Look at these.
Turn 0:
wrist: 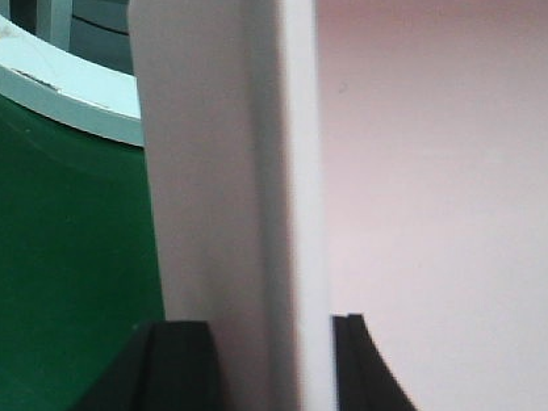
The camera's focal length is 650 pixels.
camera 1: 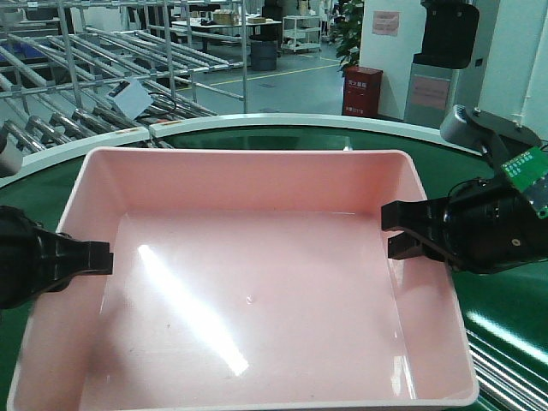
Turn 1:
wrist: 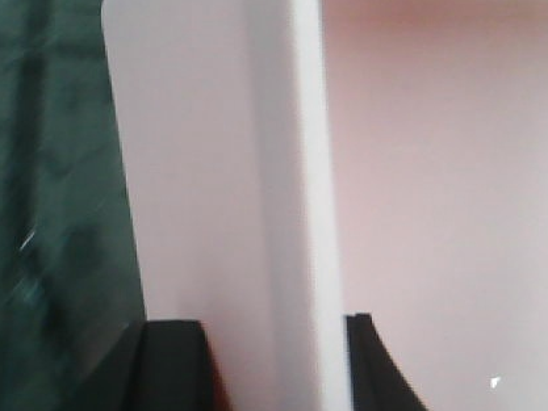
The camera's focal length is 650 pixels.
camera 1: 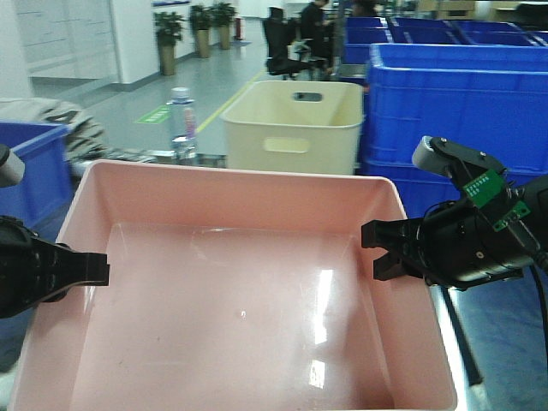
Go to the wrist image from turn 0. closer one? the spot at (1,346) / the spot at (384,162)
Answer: spot at (384,162)
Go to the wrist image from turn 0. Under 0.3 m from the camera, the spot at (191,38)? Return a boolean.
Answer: True
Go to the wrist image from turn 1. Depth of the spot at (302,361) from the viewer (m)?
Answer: 0.080
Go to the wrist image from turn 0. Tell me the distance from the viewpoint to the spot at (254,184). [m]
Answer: 0.092
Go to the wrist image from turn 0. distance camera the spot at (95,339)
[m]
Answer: 0.407
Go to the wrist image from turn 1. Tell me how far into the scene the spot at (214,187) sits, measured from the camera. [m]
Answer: 0.110
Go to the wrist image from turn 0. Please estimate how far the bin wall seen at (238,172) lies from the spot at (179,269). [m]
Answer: 0.063
